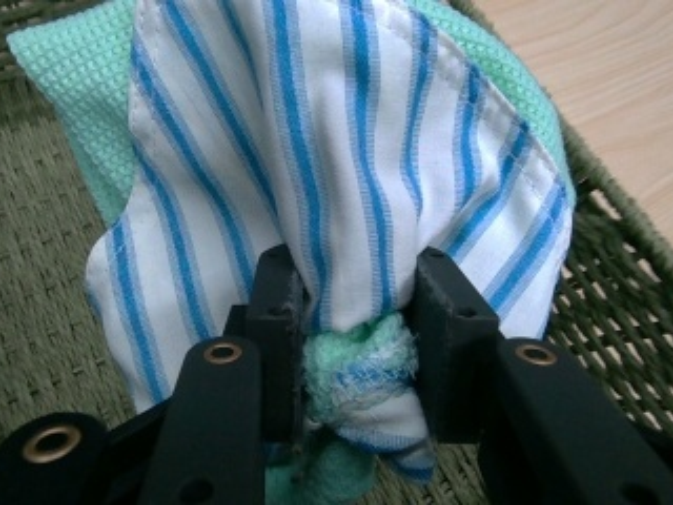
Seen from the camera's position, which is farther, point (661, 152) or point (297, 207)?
point (661, 152)

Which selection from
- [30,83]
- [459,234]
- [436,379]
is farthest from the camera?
[30,83]

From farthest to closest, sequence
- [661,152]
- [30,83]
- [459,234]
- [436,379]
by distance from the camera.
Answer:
[661,152] → [30,83] → [459,234] → [436,379]

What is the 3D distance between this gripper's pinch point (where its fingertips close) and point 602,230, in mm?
113

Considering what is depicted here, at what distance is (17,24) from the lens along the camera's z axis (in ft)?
0.817

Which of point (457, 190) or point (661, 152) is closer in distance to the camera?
point (457, 190)

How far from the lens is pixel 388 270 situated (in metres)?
0.088

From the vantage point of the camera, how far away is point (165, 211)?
0.346 feet

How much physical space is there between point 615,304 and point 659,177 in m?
0.194

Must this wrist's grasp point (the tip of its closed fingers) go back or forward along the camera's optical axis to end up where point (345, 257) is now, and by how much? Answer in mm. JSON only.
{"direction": "back", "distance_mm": 27}

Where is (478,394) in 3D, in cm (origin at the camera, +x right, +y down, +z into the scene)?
(2.4, 2.4, 7.9)

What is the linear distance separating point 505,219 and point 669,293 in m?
0.096

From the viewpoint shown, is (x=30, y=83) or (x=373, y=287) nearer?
(x=373, y=287)

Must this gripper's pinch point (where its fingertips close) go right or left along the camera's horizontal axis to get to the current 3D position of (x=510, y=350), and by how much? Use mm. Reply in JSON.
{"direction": "right", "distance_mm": 24}

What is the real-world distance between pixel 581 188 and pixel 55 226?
0.844ft

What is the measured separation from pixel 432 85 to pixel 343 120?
23 millimetres

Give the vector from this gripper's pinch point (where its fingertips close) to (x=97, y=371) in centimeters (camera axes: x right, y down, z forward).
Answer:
(-12.3, 5.2, 10.7)

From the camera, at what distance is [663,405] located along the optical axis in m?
0.181

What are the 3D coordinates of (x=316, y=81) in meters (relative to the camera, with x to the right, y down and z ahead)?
(-0.004, -0.032, 0.086)

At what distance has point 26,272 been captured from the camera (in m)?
0.234

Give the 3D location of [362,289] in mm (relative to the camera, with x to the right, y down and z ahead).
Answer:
(5, 7, 88)

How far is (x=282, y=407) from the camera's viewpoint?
0.256 ft

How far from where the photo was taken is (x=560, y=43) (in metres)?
0.360

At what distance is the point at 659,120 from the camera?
1.127 ft

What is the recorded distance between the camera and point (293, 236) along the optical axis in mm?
91

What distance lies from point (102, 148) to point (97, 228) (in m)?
0.166

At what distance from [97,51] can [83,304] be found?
171mm
